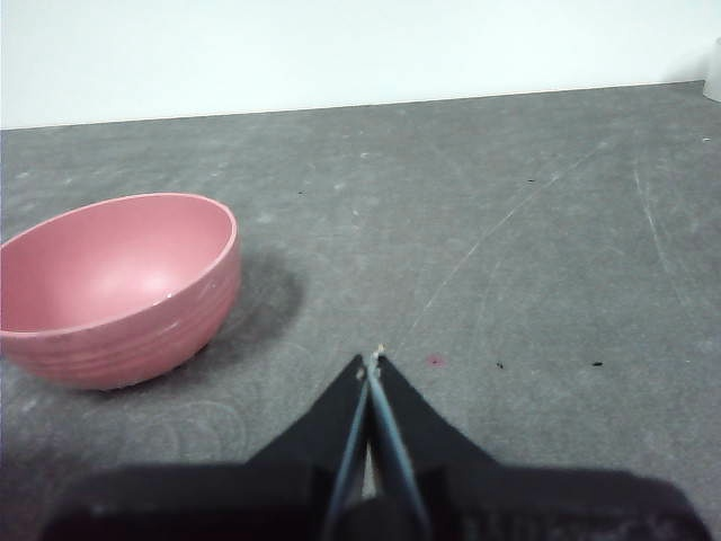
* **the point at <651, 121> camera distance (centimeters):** 58.3
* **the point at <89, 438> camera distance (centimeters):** 27.2
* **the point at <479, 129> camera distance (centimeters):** 61.4
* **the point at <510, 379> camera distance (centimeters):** 28.0
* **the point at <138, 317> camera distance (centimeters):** 23.9
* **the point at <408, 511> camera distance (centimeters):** 8.0
